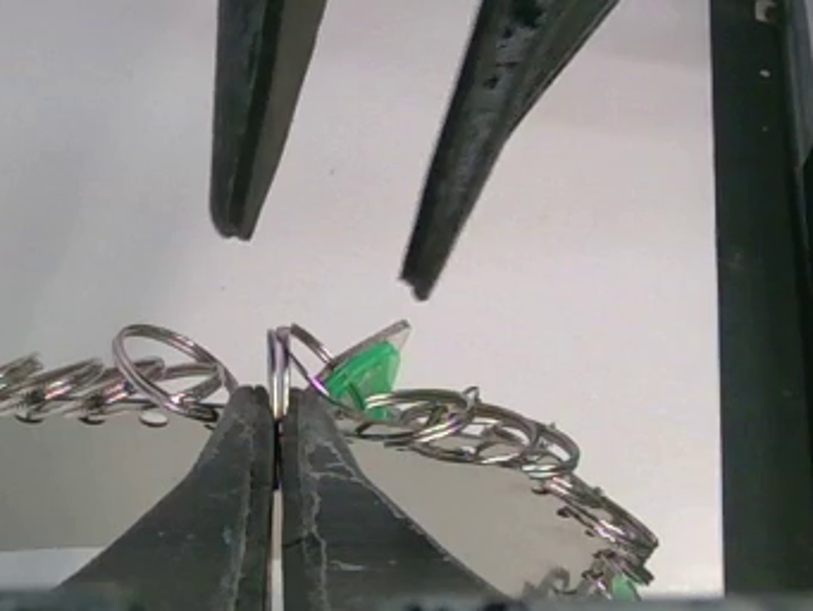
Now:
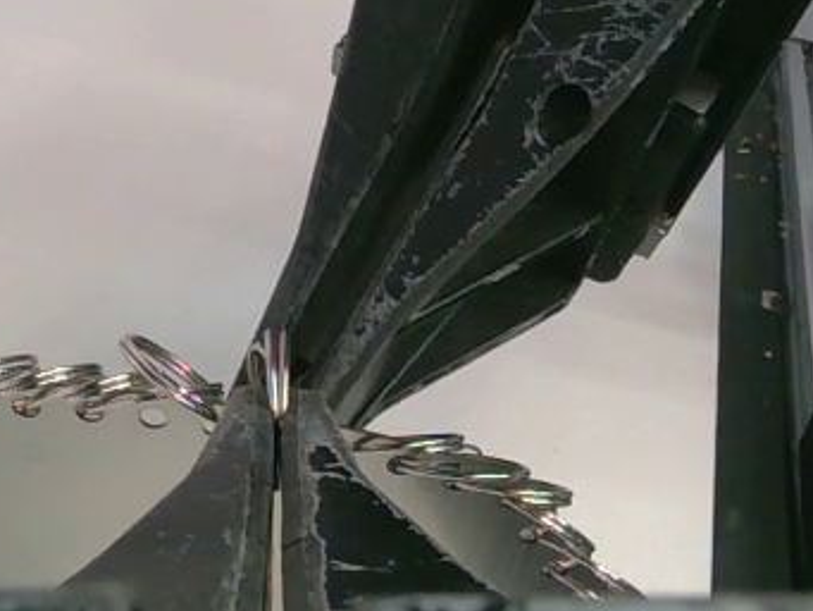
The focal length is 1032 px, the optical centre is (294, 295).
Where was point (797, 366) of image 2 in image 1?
[797, 83]
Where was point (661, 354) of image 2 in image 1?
[650, 92]
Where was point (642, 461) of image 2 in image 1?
[638, 216]
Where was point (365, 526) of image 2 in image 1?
on the gripper
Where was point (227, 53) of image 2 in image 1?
out of view
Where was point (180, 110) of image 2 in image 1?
out of view
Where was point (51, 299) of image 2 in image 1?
out of view
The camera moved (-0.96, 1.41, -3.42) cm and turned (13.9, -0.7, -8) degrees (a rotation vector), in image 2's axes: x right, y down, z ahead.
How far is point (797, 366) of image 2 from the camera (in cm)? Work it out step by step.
In image 1: (797, 83)
Lens distortion: small
With the camera's turn undone = (797, 83) rotated by (-13.9, 0.7, 8) degrees = (814, 407)
Disparity in y = 407 - 366 = 41 px
Pixels from centre = 407 - 295 = 112 px
Depth = (focal length * move down - pixels from centre * move ahead) / disparity = (1032 * 1.41 - 112 * (-3.42)) / 41 = (1455.12 - (-383.04)) / 41 = 1838.16 / 41 = 44.8 cm
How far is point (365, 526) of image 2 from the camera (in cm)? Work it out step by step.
In image 1: it moves with the camera, so can't triangulate
Depth by eye ≈ 9.4 cm
